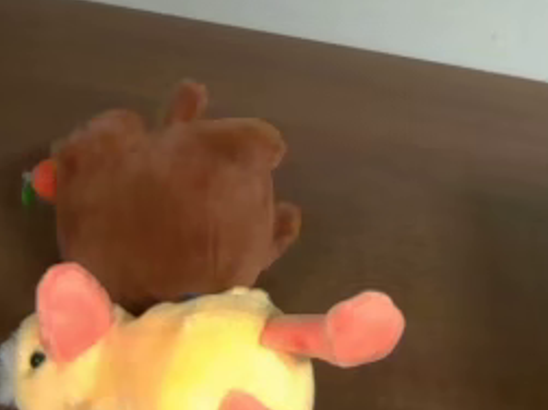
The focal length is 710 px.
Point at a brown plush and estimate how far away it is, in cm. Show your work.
Location: (173, 221)
Endpoints: (59, 245), (280, 158)
Span in the image = √((280 - 59)² + (245 - 158)²) = 238 px
Physical span ≈ 10.2 cm
Distance from the camera = focal length × physical span / span in the image = 710 × 10.2 / 238 = 30.4 cm
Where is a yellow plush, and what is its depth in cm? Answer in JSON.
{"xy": [177, 389], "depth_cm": 21.9}
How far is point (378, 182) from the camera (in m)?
0.451
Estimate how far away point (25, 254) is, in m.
0.345
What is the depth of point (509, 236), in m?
0.423
